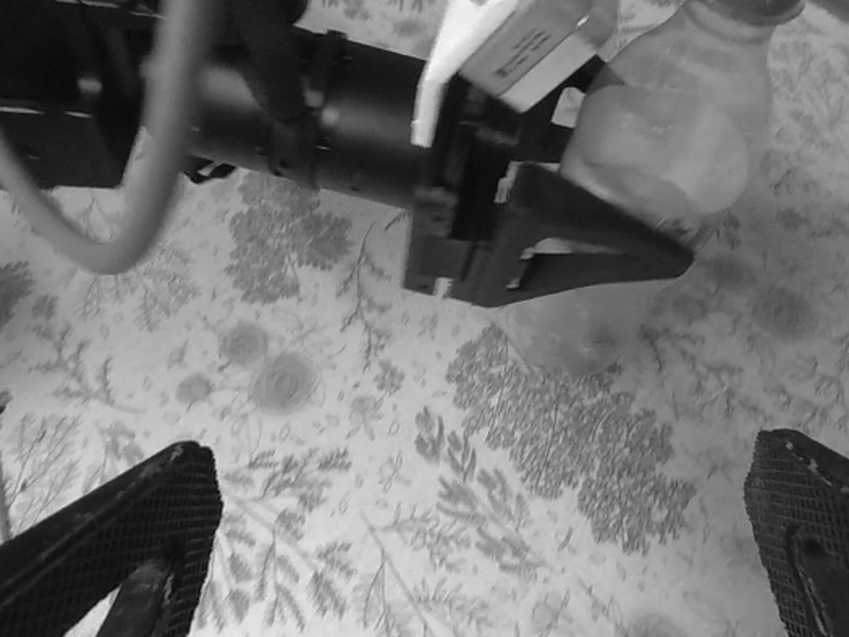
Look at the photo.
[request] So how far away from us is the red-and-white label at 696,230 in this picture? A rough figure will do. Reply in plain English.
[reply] About 22cm from the camera.
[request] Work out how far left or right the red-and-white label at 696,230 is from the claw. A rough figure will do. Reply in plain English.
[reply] For the red-and-white label at 696,230: 8cm to the right.
